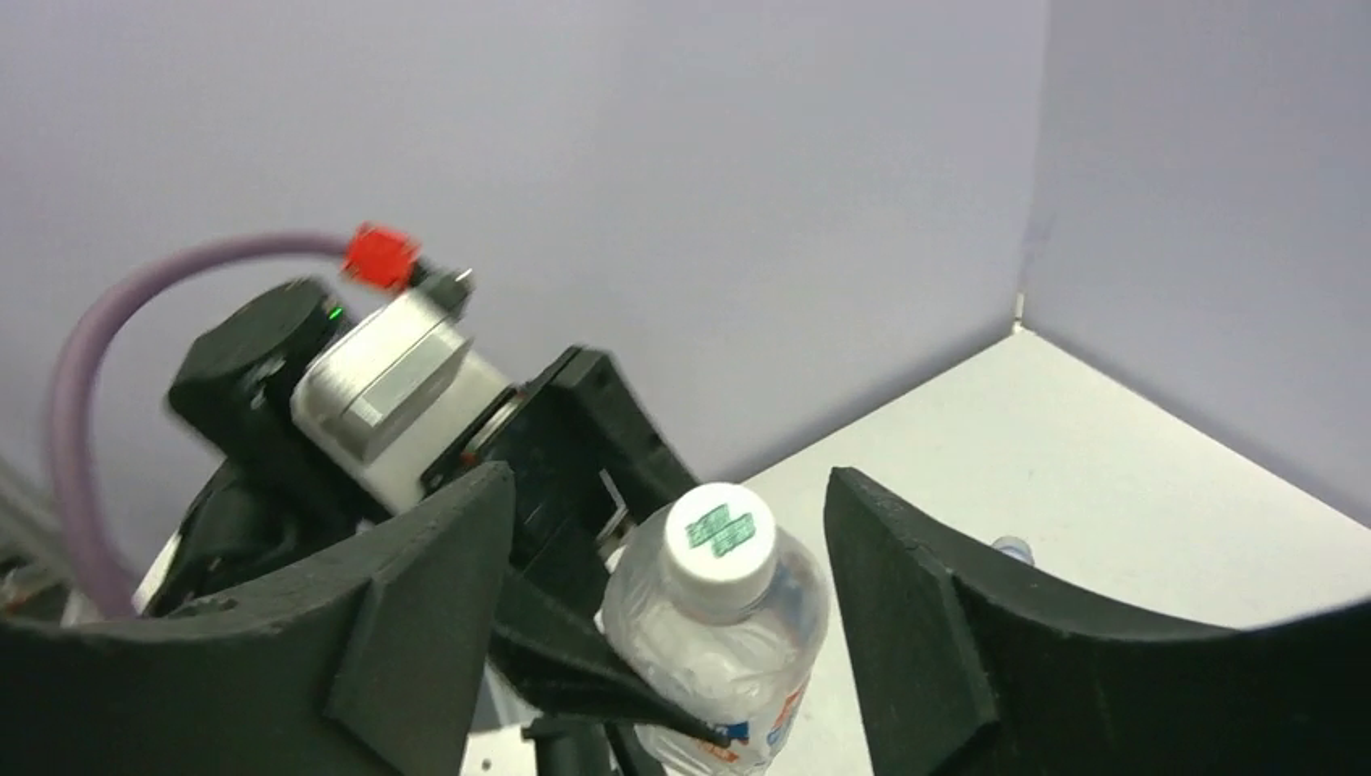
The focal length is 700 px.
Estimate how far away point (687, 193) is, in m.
0.647
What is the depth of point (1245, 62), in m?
0.599
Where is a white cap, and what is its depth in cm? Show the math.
Position in the image: (721, 521)
Opposite edges: (720, 484), (720, 610)
Size in pixels = 610 − 484 = 126 px
Real size ≈ 3.3 cm
Depth = focal length × real size ÷ size in pixels = 700 × 3.3 ÷ 126 = 18.3 cm
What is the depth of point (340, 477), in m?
0.291
